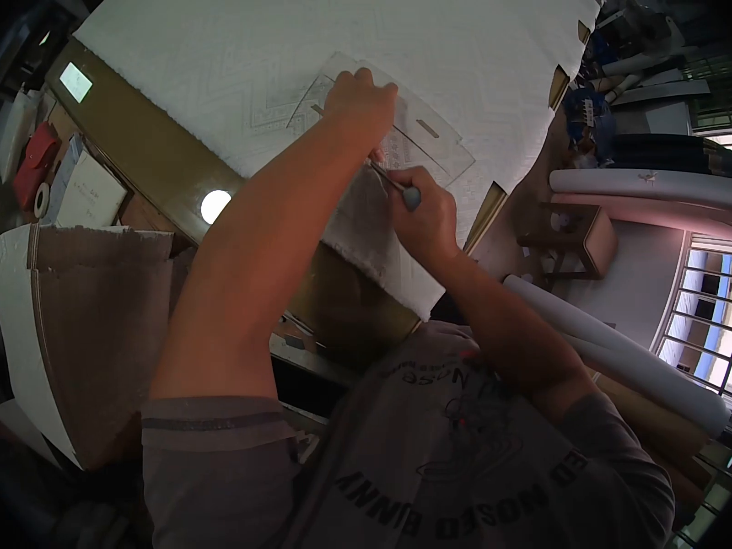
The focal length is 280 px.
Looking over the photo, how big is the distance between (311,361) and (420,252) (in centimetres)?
23.9

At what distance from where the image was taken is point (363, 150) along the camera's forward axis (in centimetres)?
24.6

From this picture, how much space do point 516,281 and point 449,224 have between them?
131.4 cm

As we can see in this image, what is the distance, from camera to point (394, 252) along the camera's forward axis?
401 mm

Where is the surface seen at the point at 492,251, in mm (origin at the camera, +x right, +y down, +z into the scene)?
(678, -118, 1391)

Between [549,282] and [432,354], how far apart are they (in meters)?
1.542

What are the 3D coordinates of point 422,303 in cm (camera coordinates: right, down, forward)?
(8.6, 4.5, 41.8)

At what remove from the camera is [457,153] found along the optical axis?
0.393 m

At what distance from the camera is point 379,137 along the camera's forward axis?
0.874 feet

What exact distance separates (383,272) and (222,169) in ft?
0.911

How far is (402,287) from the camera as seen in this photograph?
0.409 m

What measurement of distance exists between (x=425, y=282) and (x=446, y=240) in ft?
0.402

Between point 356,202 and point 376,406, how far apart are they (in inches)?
10.38

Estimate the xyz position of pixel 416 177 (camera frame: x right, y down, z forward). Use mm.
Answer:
(57, -109, 299)

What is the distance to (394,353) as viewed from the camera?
1.259ft

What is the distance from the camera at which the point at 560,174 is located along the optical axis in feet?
4.515

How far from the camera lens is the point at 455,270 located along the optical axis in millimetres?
309

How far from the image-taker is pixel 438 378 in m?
0.296
